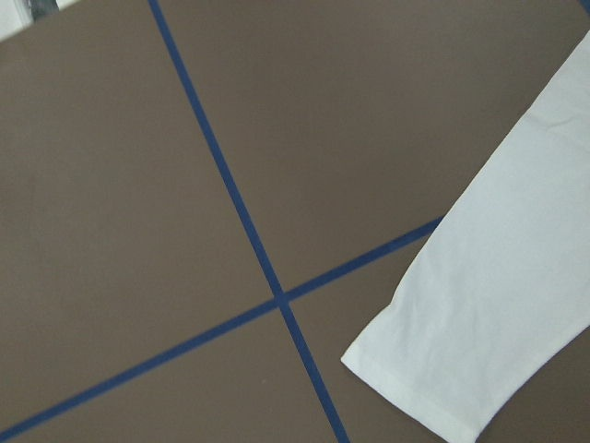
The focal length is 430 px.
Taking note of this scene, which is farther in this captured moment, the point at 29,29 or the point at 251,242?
the point at 29,29

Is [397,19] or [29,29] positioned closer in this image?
[397,19]

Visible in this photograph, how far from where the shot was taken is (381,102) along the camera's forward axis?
433 mm

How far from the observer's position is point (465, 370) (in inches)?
15.11

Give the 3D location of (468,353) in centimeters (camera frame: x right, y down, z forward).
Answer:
(15.6, 11.7, 38.6)

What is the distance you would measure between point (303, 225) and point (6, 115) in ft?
1.158

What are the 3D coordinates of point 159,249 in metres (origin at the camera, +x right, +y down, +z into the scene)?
(-0.137, 0.026, 0.429)

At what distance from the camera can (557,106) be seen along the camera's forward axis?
0.413 metres

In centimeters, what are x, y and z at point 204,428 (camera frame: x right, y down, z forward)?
(-8.5, 19.0, 39.9)

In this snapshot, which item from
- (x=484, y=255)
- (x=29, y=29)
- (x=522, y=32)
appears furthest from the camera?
(x=29, y=29)

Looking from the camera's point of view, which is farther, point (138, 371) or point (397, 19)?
point (397, 19)

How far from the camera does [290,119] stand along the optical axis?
43.9cm

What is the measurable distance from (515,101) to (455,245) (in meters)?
0.155

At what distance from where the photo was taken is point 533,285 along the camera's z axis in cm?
38.9

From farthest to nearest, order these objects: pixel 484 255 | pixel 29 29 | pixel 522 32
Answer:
1. pixel 29 29
2. pixel 522 32
3. pixel 484 255

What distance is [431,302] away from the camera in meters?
0.397

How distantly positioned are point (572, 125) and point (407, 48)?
0.175 meters

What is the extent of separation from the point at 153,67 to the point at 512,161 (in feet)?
1.250

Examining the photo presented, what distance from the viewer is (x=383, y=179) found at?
42.0 cm

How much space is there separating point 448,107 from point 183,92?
273 mm

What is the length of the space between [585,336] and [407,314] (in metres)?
0.157

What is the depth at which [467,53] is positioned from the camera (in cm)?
43.2

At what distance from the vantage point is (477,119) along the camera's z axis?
0.420 meters
